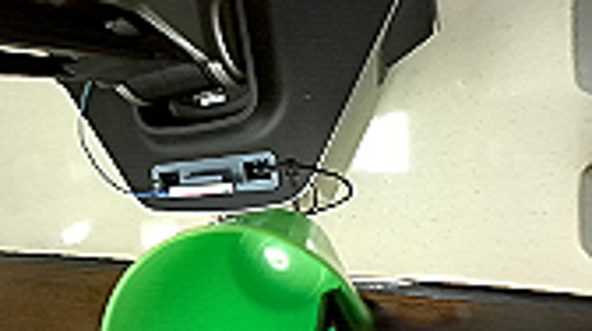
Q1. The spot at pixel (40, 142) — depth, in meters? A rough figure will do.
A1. About 1.08 m.

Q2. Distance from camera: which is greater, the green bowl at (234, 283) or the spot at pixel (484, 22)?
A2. Probably the spot at pixel (484, 22).

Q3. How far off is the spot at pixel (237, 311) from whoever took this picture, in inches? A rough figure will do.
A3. Somewhere near 7 in.

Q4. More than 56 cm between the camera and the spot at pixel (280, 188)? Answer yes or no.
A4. no

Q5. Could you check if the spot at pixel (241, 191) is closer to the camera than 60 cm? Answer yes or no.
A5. yes

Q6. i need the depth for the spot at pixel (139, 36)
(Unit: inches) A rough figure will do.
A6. Roughly 12 in.

